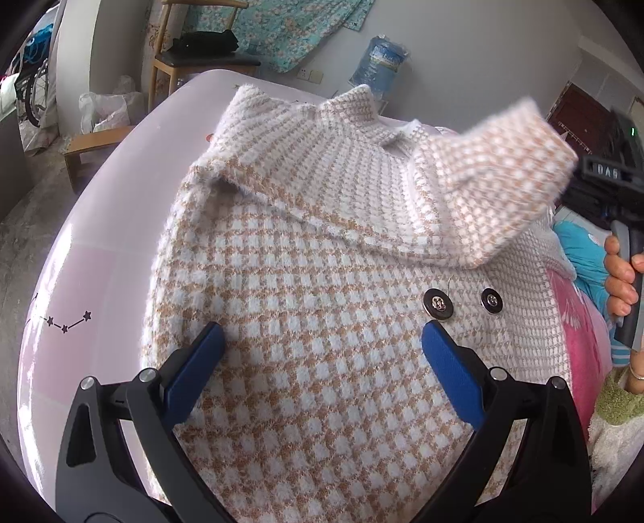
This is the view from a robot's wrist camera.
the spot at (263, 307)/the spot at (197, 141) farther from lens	The spot at (197, 141)
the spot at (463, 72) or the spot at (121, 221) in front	The spot at (121, 221)
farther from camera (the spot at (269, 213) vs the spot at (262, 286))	The spot at (269, 213)
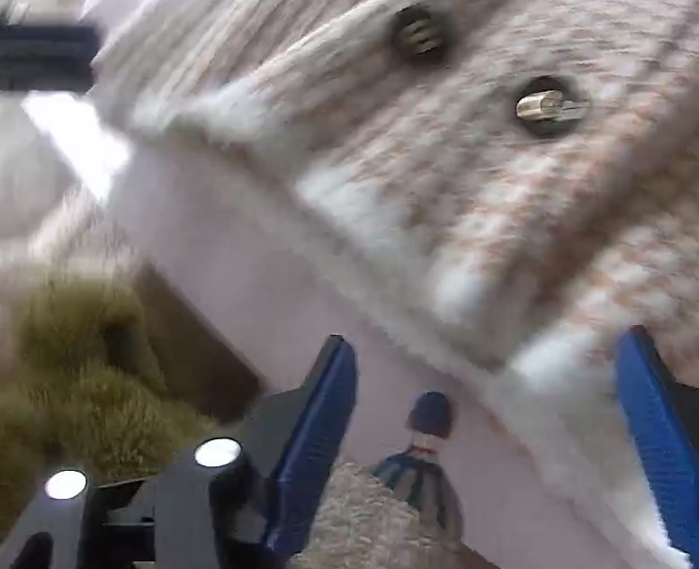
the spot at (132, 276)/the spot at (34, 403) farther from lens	The spot at (132, 276)
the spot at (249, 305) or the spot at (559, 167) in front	The spot at (559, 167)
